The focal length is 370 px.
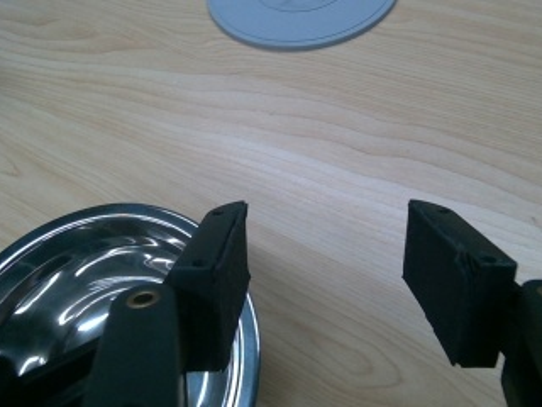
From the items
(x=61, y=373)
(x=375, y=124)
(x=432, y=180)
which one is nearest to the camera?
(x=61, y=373)

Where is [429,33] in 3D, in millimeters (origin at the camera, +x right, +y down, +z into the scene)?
(116, -124, 260)

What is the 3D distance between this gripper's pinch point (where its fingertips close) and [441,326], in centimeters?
4.4

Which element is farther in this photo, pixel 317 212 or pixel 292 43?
pixel 292 43

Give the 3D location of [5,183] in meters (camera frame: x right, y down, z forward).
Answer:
(-0.174, -0.013, 0.254)

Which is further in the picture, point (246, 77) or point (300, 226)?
point (246, 77)

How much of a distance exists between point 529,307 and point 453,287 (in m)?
0.015

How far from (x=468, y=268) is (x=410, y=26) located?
25.2cm

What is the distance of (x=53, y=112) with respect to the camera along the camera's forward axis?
27.9cm

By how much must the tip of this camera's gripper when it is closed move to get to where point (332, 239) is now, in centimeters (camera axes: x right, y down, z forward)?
(1.7, 1.3, 8.7)

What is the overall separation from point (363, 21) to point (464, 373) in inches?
9.45

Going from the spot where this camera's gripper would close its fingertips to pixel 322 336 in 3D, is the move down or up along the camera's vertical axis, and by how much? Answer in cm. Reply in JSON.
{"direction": "down", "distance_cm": 5.8}

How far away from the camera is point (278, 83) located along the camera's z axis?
258 mm

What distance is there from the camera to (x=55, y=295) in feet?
0.600

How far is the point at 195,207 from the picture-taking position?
8.73 inches

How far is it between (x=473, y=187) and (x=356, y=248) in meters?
0.076

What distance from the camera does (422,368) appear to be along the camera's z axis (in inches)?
6.40

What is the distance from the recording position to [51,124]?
0.274 m

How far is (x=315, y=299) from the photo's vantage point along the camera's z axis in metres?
0.185

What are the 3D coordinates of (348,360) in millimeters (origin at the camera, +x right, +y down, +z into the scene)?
(36, 73, 170)

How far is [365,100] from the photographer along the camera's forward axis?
0.785 ft

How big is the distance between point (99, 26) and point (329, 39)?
198 mm

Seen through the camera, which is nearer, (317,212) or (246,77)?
(317,212)

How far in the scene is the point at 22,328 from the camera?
0.179 meters

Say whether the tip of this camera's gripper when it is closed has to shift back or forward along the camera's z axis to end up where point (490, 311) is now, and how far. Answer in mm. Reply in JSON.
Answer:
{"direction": "back", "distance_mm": 43}

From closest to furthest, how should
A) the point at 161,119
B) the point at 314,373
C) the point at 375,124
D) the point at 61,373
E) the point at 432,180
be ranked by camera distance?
the point at 61,373
the point at 314,373
the point at 432,180
the point at 375,124
the point at 161,119

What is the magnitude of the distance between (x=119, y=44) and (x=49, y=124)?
0.086m
